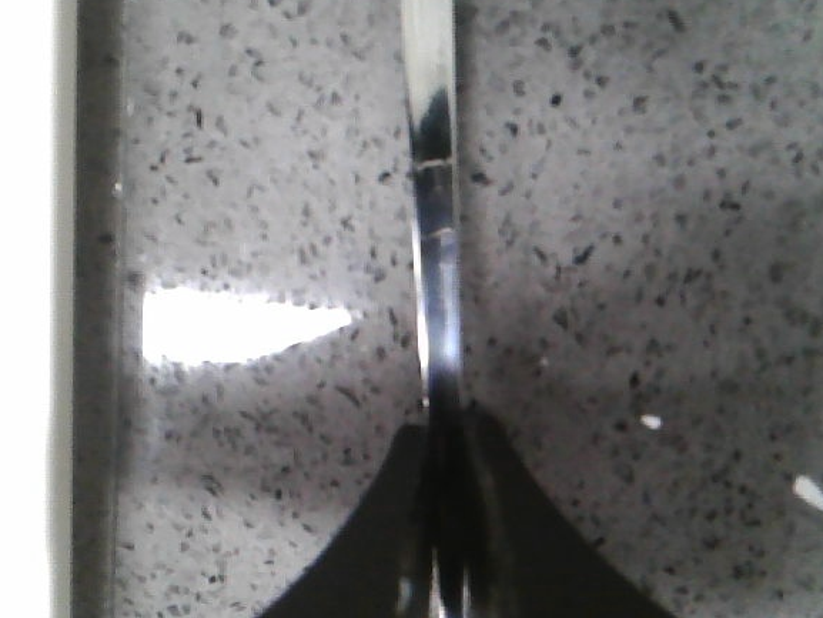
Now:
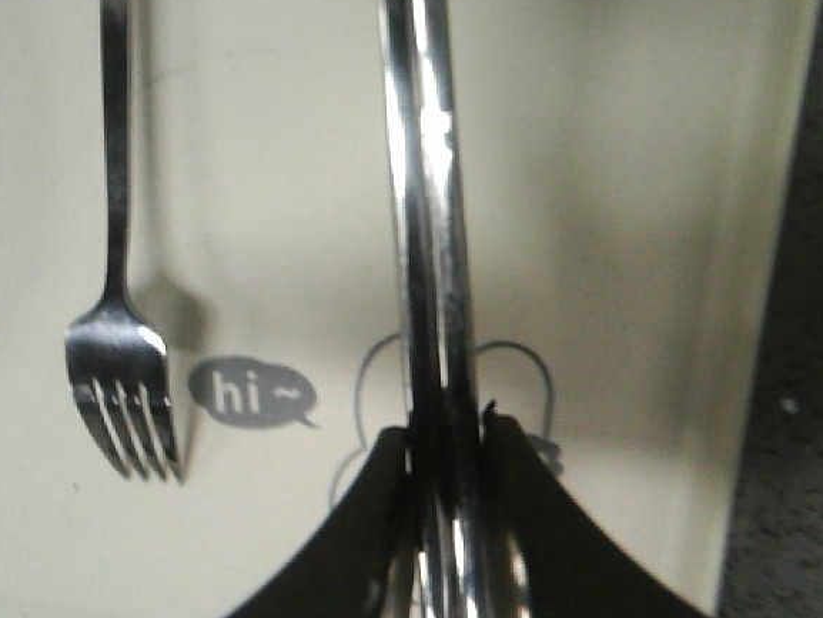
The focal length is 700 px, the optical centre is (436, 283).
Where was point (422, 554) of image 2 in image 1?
moved
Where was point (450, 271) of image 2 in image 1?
moved
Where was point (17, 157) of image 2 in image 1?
out of view
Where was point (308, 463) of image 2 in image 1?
out of view
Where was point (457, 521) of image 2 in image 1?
moved
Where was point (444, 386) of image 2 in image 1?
moved
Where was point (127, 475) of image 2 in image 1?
out of view
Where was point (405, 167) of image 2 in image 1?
moved
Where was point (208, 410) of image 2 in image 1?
out of view
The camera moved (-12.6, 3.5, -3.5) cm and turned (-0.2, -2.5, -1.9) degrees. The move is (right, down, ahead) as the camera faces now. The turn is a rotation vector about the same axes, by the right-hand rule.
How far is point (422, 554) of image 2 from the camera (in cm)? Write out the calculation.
Same point in image 1: it moved, so can't triangulate
Depth by eye ≈ 10.3 cm
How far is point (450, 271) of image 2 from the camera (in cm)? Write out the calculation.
Same point in image 1: it moved, so can't triangulate
Depth by eye ≈ 10.4 cm
